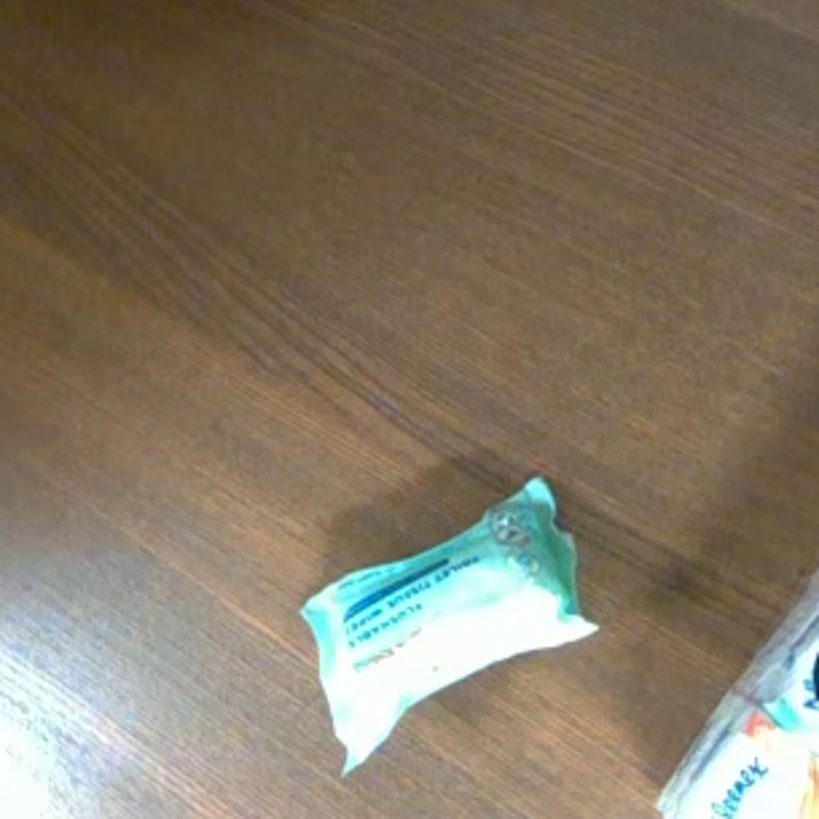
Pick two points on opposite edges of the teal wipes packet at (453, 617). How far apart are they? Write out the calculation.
Actual size ≈ 11.4 cm
Edges: (324, 685), (577, 554)
Apparent size = √((577 - 324)² + (685 - 554)²) = 285 px
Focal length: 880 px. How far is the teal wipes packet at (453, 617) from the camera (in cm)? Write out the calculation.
Depth = focal length · actual size / apparent size = 880 · 11.4 / 285 = 35.2 cm
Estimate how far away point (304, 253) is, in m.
0.444
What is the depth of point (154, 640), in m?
0.402
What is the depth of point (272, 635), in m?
0.393
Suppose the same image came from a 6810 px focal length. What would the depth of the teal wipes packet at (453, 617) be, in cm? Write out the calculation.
Depth = focal length · actual size / apparent size = 6810 · 11.4 / 285 = 272.4 cm
